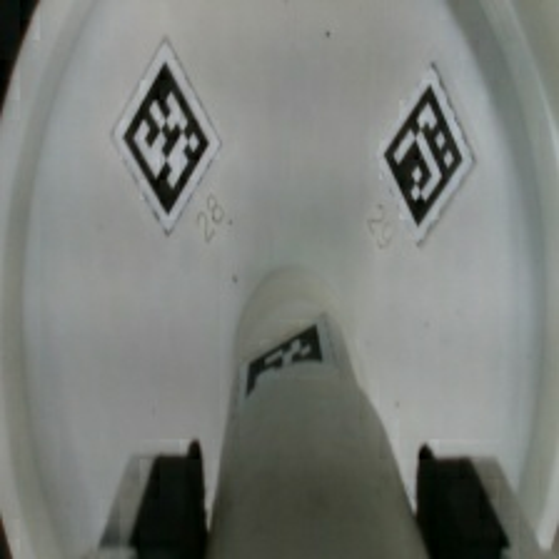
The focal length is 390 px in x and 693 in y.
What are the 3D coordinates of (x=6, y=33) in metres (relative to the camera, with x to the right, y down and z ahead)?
(-0.090, -0.044, 0.127)

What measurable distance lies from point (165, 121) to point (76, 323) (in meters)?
0.050

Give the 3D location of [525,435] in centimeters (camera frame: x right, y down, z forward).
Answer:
(9.2, 3.5, 15.1)

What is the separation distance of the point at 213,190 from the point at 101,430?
6.3 centimetres

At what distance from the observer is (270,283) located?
0.137m

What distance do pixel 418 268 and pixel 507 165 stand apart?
3.6cm

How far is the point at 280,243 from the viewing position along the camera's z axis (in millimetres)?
137

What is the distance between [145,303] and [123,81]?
0.042 m

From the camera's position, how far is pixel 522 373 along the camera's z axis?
0.149 meters

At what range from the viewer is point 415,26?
0.429ft

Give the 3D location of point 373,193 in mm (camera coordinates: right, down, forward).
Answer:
(31, -16, 137)

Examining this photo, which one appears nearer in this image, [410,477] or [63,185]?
[63,185]

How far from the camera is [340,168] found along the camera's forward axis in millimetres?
135

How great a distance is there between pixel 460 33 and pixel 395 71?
2.2cm

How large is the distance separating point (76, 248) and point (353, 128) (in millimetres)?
96

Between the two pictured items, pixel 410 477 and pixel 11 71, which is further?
pixel 410 477

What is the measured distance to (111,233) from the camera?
0.133 meters

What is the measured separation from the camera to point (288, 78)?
13.0 cm

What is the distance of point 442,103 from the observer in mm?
134

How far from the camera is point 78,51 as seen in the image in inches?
4.83
